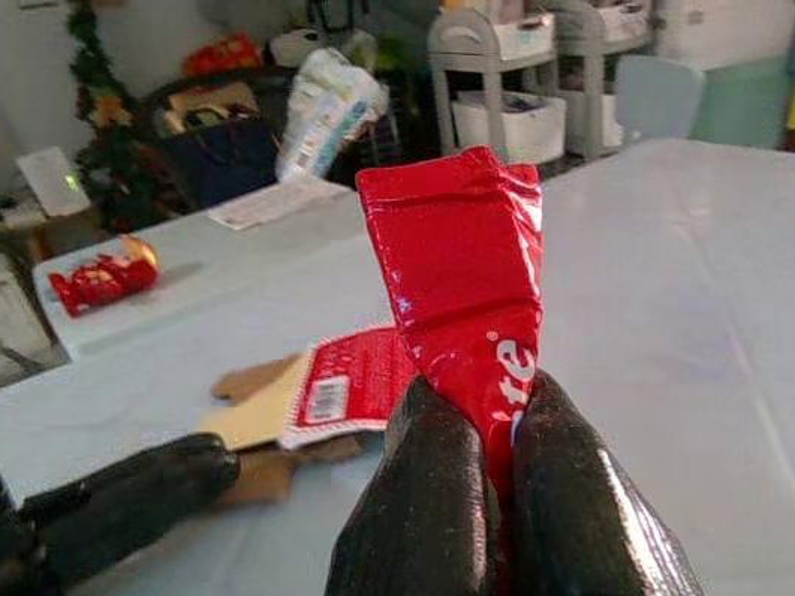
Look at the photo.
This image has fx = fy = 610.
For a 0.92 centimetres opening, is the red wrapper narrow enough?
no
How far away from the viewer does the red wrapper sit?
9.6 centimetres
